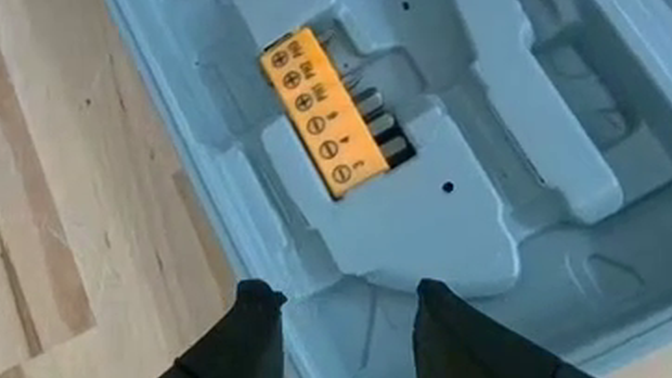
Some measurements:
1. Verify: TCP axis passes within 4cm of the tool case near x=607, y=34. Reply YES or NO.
NO
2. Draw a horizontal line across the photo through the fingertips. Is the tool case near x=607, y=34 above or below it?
above
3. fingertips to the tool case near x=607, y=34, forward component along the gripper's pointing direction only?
5.6cm
